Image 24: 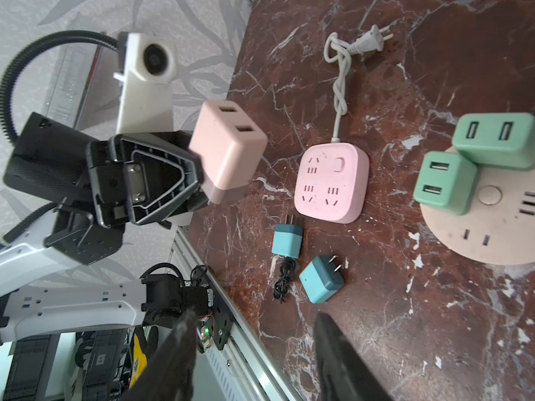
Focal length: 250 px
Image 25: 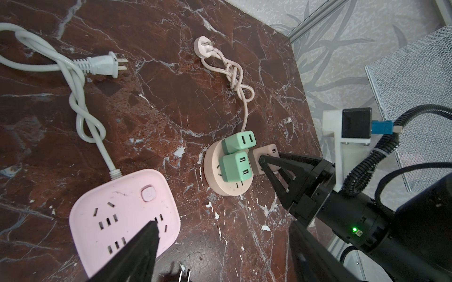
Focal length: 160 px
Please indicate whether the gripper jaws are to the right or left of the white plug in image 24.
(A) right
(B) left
B
